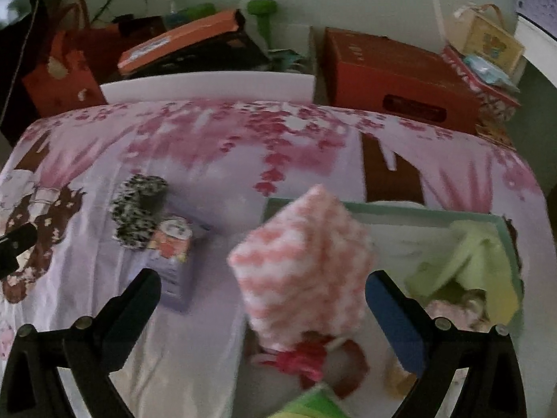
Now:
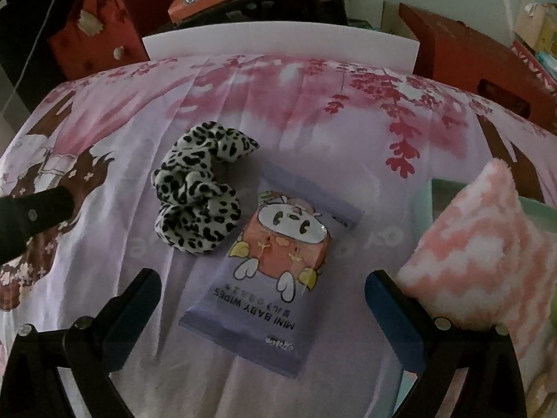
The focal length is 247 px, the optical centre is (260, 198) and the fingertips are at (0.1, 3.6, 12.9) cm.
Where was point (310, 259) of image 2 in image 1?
[183, 248]
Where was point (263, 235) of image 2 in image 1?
[162, 237]
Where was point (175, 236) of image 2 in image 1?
[123, 240]
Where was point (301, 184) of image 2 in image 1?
[187, 207]
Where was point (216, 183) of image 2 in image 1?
[141, 210]
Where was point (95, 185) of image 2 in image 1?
[75, 211]
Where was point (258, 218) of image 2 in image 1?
[160, 228]
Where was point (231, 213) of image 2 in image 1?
[150, 226]
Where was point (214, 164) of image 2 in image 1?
[140, 198]
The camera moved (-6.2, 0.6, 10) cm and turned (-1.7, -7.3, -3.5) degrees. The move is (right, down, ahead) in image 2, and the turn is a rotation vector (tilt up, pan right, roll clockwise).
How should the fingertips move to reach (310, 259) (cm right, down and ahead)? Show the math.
Match in image 1: (183, 248)
Lens distortion: too large to triangulate
Depth by eye ≈ 10.1 cm
Right of the camera = (x - centre x) × depth / focal length = (310 - 260) × 10.1 / 247 = 2.0 cm
Down from the camera = (y - centre y) × depth / focal length = (259 - 198) × 10.1 / 247 = 2.5 cm
Offset = (right, down, depth) - fingertips = (2.0, 2.5, 10.1) - (0.1, 3.6, 12.9) = (1.9, -1.1, -2.8) cm
Between the fingers? maybe
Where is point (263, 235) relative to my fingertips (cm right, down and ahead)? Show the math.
Match in image 1: (162, 237)
Lens distortion: too large to triangulate
Depth by eye ≈ 11.1 cm
Right of the camera = (x - centre x) × depth / focal length = (263 - 260) × 11.1 / 247 = 0.1 cm
Down from the camera = (y - centre y) × depth / focal length = (235 - 198) × 11.1 / 247 = 1.7 cm
Offset = (right, down, depth) - fingertips = (0.1, 1.7, 11.1) - (0.1, 3.6, 12.9) = (0.0, -1.9, -1.8) cm
Between the fingers? no
